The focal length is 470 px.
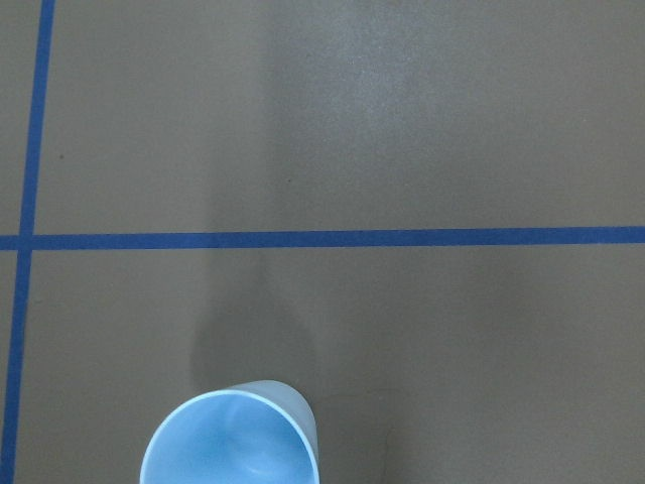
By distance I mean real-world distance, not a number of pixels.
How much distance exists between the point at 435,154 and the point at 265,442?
194 mm

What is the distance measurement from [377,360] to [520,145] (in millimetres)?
152

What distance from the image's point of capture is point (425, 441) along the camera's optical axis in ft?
0.858

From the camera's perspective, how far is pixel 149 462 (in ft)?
0.654

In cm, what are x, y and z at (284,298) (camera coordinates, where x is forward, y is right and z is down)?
(27.8, -2.3, 3.5)

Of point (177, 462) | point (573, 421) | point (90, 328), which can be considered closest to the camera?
point (177, 462)

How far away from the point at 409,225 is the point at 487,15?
0.139 metres

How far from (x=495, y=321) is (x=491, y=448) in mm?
70

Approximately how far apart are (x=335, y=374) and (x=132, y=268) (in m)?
0.140

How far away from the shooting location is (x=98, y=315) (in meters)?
0.287

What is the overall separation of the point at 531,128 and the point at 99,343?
29.1cm

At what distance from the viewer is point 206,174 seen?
291mm

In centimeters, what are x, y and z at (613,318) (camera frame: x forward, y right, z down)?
(26.0, 16.3, 4.4)

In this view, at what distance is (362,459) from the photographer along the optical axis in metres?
0.263

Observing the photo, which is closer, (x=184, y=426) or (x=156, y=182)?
(x=184, y=426)

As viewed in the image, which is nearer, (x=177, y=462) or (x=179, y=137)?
(x=177, y=462)

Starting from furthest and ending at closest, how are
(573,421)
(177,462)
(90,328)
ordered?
(90,328) → (573,421) → (177,462)

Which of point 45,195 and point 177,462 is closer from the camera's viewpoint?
point 177,462

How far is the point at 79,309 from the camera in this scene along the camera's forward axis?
0.288m

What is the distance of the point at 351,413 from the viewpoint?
0.875ft

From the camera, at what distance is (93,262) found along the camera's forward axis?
0.291 metres

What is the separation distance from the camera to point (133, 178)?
295mm

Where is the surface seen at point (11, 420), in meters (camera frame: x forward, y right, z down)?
(0.283, -0.191, 0.111)
